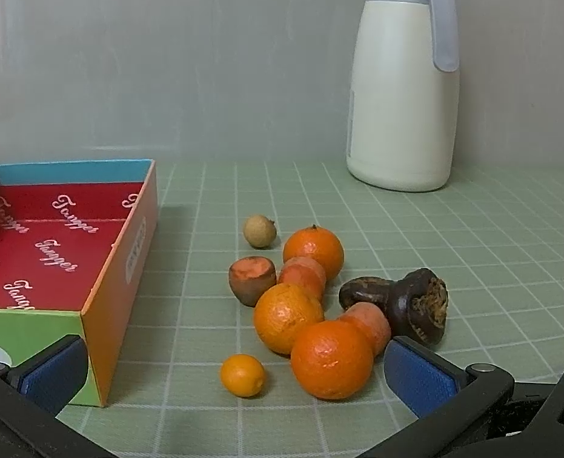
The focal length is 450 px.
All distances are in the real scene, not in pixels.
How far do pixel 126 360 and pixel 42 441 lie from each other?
7.35 inches

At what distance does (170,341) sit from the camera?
0.849 feet

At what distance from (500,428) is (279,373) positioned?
16.3 cm

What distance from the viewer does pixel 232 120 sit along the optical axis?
597 millimetres

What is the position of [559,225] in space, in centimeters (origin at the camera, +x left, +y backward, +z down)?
(-31.7, -44.7, -0.5)

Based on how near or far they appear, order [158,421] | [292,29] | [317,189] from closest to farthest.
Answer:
[158,421] < [317,189] < [292,29]

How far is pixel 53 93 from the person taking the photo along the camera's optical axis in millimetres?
558

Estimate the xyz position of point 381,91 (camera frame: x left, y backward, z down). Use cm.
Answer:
(-11.2, -47.6, -15.1)

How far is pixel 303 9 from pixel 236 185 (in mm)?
253

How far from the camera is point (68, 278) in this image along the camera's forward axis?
0.308 meters

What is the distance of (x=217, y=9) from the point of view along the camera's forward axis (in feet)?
1.761

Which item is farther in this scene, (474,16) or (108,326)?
(474,16)

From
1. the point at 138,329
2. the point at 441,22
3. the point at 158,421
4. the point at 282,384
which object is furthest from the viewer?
the point at 441,22

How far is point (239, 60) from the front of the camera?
56.6 centimetres

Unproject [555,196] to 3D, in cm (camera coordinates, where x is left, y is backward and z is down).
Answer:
(-37.1, -53.2, -4.3)

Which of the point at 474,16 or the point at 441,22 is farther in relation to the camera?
the point at 474,16

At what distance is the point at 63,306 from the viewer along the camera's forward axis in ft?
0.900

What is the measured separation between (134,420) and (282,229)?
0.244 metres

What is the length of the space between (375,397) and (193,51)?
491 mm

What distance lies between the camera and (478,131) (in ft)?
2.048

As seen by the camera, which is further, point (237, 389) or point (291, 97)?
point (291, 97)

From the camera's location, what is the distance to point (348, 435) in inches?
7.81

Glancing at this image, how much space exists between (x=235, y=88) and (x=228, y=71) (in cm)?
2.5
